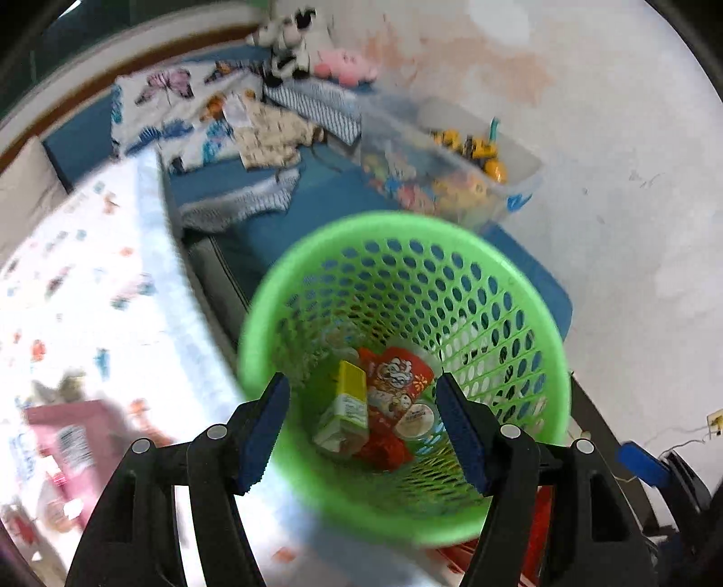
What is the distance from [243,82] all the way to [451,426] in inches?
45.35

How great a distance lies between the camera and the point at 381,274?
0.29m

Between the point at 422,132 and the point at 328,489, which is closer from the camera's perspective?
the point at 328,489

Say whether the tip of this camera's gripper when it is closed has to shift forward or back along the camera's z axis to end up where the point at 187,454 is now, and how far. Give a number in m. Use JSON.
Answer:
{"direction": "back", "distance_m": 0.073}

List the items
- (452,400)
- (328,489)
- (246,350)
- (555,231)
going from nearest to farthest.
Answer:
(452,400)
(328,489)
(246,350)
(555,231)

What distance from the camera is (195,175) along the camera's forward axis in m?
0.69

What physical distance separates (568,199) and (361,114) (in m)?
0.58

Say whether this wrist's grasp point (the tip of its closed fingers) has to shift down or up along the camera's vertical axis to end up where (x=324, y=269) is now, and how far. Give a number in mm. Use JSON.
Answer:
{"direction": "up", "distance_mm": 66}

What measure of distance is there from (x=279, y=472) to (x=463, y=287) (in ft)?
0.83

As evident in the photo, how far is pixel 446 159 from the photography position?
1.535ft

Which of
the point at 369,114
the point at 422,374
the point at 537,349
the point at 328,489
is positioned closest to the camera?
the point at 328,489

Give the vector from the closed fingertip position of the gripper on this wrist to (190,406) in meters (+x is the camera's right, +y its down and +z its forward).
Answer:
(-0.112, 0.030, 0.019)

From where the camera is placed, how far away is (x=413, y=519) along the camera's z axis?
13.4 cm

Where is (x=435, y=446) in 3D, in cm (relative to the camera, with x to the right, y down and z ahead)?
(10.0, 18.6, 32.9)

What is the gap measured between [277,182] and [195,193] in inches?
10.14

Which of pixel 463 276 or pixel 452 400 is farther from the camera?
pixel 463 276

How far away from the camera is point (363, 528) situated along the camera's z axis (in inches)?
4.71

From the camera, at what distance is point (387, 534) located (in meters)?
0.12

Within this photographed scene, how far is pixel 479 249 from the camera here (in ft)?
0.84

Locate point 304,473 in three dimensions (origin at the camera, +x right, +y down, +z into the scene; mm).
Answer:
(-31, 91, 130)

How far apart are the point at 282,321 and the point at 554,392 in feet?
0.79

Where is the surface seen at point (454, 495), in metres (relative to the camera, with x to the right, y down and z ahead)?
(0.076, 0.153, 0.180)

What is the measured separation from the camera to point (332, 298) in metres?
0.28

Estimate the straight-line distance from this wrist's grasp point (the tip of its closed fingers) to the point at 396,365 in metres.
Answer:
0.22

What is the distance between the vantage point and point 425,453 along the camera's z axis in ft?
1.07

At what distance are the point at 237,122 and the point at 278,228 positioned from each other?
47.8 centimetres

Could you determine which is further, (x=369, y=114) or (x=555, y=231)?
(x=555, y=231)
